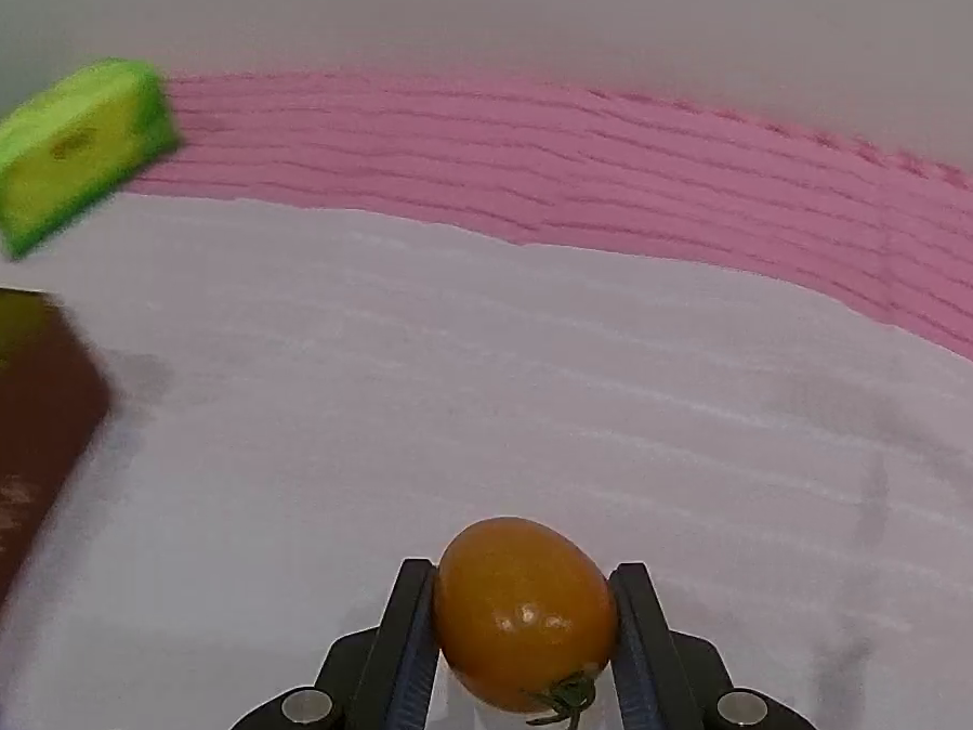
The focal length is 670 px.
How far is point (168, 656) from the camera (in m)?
0.16
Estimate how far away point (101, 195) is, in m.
0.33
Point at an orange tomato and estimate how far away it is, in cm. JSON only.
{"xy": [524, 612], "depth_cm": 9.5}
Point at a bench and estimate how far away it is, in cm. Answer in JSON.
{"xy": [735, 433], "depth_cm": 19.8}
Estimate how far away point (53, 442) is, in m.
0.19
